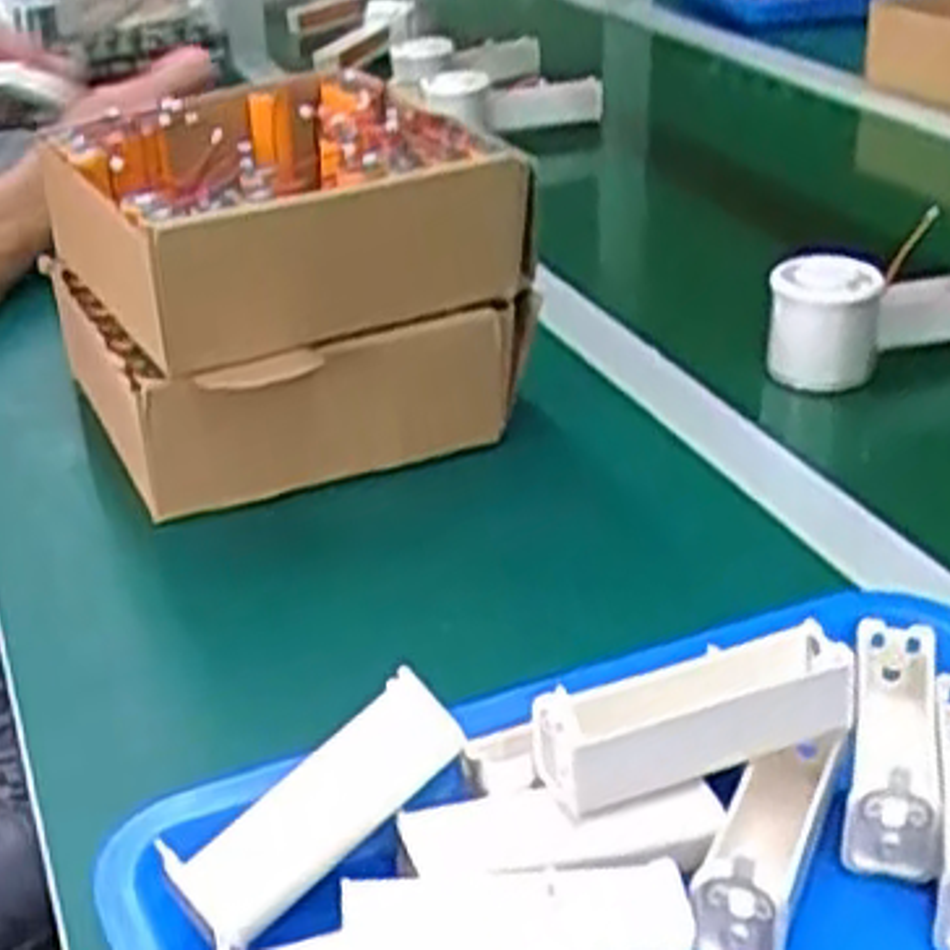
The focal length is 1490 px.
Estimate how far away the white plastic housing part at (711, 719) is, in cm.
48.0
